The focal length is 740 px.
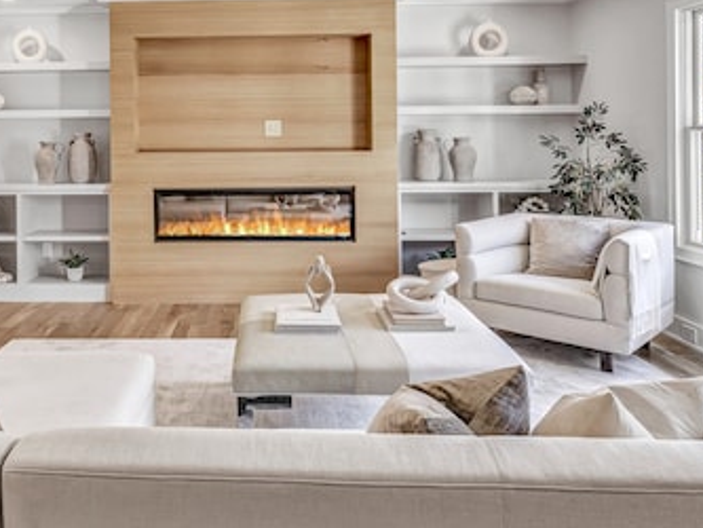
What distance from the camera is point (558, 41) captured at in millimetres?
6148

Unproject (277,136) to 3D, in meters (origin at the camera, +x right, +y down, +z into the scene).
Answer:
(-0.60, -1.02, 5.80)

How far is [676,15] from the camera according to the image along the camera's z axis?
471 cm

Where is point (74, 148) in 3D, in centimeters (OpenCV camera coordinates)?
(-223, -92, 567)

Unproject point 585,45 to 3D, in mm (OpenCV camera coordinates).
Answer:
(1796, -1708, 5898)

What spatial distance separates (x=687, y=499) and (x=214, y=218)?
4845 millimetres

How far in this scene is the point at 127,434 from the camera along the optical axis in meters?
1.18

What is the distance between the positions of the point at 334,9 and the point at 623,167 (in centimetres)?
231

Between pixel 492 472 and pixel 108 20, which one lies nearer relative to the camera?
pixel 492 472

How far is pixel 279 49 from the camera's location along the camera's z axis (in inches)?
225

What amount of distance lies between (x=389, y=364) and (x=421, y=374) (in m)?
0.12

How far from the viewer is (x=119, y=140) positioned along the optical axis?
5.45m

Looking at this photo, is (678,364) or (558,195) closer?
(678,364)

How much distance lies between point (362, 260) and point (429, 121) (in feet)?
4.51

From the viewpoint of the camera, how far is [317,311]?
332 centimetres

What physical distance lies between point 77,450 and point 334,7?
16.0ft

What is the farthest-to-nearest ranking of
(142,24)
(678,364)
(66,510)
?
1. (142,24)
2. (678,364)
3. (66,510)

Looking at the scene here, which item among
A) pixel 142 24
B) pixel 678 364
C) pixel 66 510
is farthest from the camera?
pixel 142 24

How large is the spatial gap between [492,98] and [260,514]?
5545 millimetres

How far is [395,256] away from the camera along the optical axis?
5.70m

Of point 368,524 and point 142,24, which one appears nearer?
point 368,524

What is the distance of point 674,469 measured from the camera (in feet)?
3.73

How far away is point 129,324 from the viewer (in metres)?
4.94
